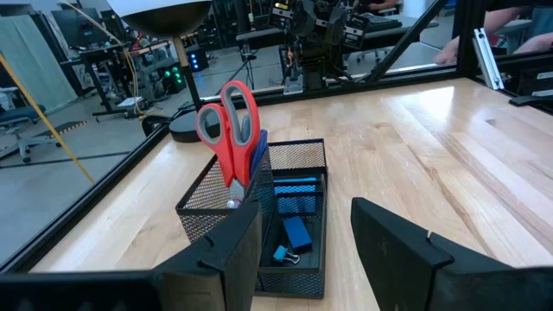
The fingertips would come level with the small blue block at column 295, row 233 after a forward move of 6.4 in.
